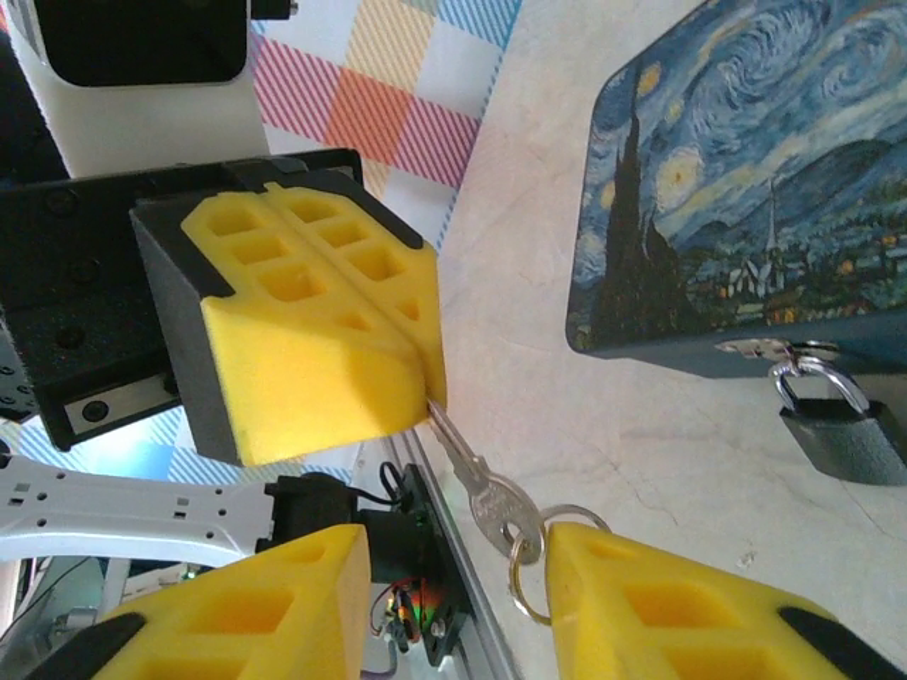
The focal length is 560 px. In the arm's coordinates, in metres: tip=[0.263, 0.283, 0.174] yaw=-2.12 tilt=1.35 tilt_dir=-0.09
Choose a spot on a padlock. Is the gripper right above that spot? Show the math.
Padlock: pixel (843, 437)
Spot straight below the gripper: (487, 555)
Offset right in the picture ≈ -0.003 m
Offset up in the picture ≈ 0.050 m
Picture right, in the arm's axes = (cos(yaw), sin(yaw)) = (cos(-2.12), sin(-2.12)) = (-0.522, -0.853)
Picture up, in the arm's axes = (-sin(yaw), cos(yaw)) = (0.853, -0.522)
Move = offset right * picture right + offset up * picture up = -0.003 * (-0.522, -0.853) + 0.050 * (0.853, -0.522) = (0.044, -0.024) m
Goal = tip + move = (0.263, 0.283) + (0.044, -0.024) = (0.307, 0.259) m
Length of the move = sqrt(0.044^2 + (-0.024)^2) = 0.050 m
Lined up (within 0.02 m)? 0.050 >= 0.02, so no
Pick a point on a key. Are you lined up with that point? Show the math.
Key: pixel (489, 503)
Spot straight below the gripper: (487, 555)
Offset right in the picture ≈ 0.005 m
Offset up in the picture ≈ 0.007 m
Picture right, in the arm's axes = (cos(yaw), sin(yaw)) = (cos(-2.12), sin(-2.12)) = (-0.522, -0.853)
Picture up, in the arm's axes = (-sin(yaw), cos(yaw)) = (0.853, -0.522)
Move = offset right * picture right + offset up * picture up = 0.005 * (-0.522, -0.853) + 0.007 * (0.853, -0.522) = (0.003, -0.008) m
Goal = tip + move = (0.263, 0.283) + (0.003, -0.008) = (0.266, 0.275) m
Length of the move = sqrt(0.003^2 + (-0.008)^2) = 0.009 m
Lined up (within 0.02 m)? 0.009 < 0.02, so yes
